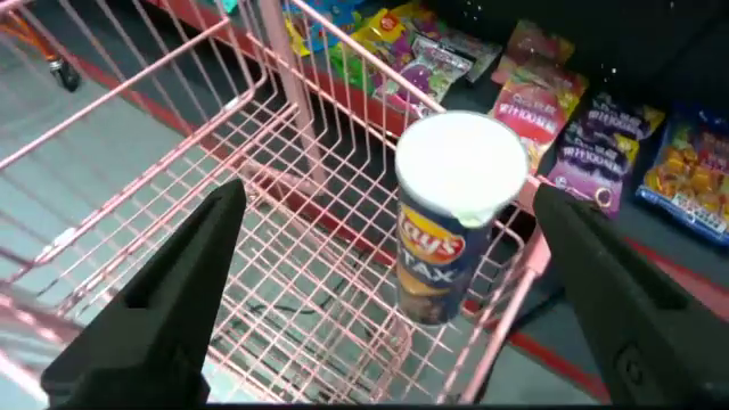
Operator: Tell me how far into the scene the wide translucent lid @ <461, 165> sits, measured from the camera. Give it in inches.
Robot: 7 in
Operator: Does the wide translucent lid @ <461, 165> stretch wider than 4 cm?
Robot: yes
